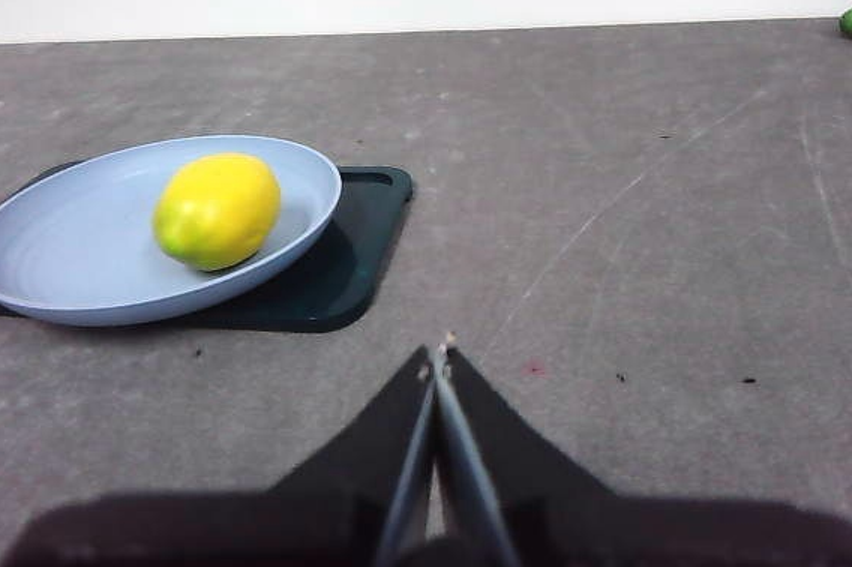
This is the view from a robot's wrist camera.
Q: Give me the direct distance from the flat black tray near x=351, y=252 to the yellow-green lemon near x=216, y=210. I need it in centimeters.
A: Around 7.9 centimeters, point to point.
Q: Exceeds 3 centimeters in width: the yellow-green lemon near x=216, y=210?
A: Yes
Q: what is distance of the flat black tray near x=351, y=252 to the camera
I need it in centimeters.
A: Roughly 38.3 centimeters from the viewpoint.
